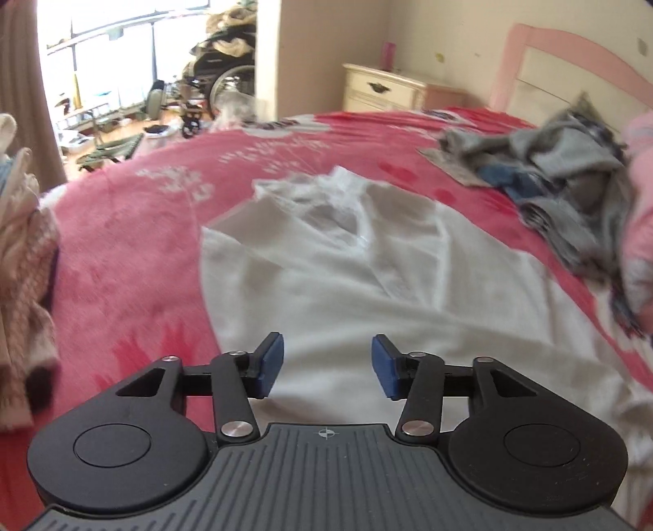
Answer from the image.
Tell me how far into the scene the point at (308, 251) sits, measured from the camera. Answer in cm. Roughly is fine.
35 cm.

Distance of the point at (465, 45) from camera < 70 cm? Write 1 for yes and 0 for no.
0

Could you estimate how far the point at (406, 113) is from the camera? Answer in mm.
864 mm.

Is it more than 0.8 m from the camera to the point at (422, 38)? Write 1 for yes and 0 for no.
1

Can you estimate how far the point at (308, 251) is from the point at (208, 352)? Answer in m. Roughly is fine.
0.16 m.

